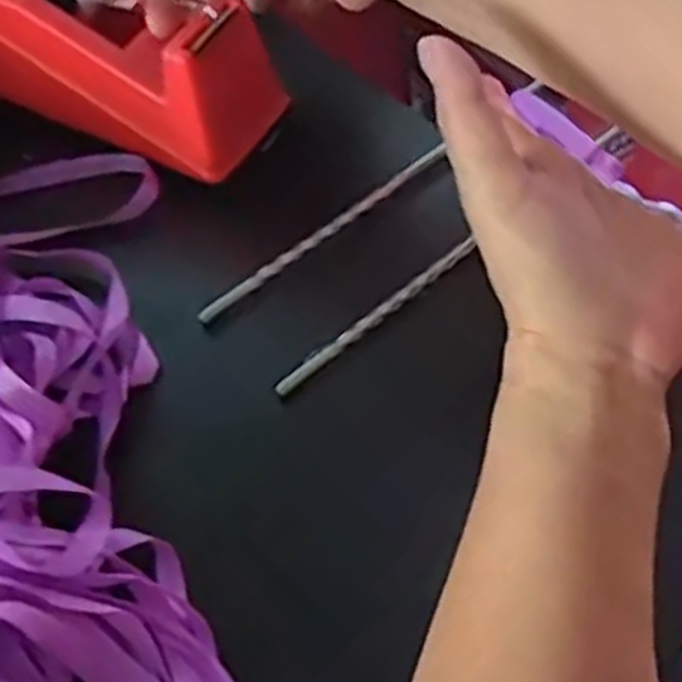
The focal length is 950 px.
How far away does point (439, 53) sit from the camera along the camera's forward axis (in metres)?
0.315

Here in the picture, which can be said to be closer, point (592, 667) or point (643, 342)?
point (592, 667)

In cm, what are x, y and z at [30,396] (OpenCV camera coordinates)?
(-10.4, 1.9, 32.7)

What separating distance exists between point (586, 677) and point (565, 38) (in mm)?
208

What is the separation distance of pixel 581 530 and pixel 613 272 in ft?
0.291

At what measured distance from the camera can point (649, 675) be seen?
266 mm

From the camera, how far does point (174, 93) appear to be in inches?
16.04

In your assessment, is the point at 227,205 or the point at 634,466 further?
the point at 227,205

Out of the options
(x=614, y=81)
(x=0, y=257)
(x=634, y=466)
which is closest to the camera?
(x=634, y=466)

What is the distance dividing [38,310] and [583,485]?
21.8 centimetres

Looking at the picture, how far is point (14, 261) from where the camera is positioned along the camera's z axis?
0.414 m

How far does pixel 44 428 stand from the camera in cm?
32.8

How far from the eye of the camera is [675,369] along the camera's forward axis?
0.976ft

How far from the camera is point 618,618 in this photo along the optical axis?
25.9 centimetres

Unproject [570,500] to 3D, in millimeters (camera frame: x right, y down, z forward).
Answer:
(66, 46, 266)

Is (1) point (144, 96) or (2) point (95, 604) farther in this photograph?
(1) point (144, 96)

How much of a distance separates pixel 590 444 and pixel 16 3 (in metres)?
0.311

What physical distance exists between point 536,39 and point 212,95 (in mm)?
144

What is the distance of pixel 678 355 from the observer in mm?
299

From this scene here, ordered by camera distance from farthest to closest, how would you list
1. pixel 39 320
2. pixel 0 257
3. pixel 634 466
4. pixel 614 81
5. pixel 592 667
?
pixel 0 257 → pixel 39 320 → pixel 614 81 → pixel 634 466 → pixel 592 667

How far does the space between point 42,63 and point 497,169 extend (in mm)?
236

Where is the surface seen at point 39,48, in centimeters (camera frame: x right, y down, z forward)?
(-12.9, -12.5, 43.3)

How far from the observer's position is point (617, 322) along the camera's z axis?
29.3 centimetres
